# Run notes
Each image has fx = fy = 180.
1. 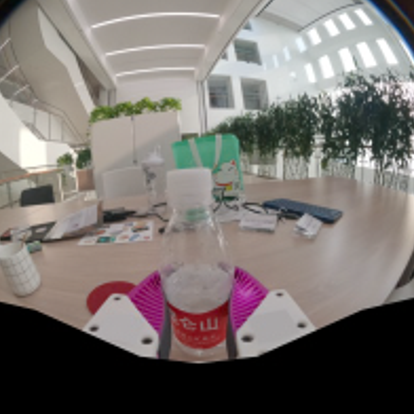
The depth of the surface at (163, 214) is 2 feet.
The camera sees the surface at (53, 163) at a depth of 12 feet.
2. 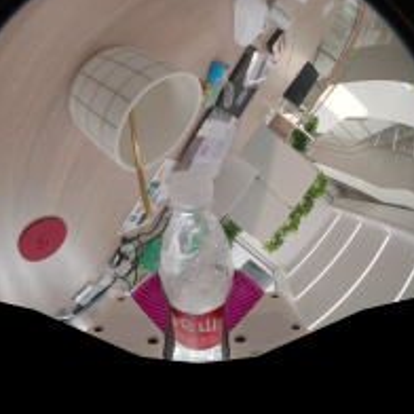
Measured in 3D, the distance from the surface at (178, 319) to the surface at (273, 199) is 9 feet.
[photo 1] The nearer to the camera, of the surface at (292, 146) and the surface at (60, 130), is the surface at (292, 146).
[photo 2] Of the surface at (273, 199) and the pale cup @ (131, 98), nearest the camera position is the pale cup @ (131, 98).
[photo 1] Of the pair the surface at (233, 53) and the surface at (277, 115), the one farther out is the surface at (233, 53).
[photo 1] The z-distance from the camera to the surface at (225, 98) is 18 feet.
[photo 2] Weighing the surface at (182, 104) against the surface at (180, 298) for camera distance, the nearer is the surface at (180, 298).
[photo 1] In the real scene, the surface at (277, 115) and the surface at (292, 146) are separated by 2 feet, point to point.
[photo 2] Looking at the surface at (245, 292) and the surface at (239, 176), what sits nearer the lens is the surface at (245, 292).
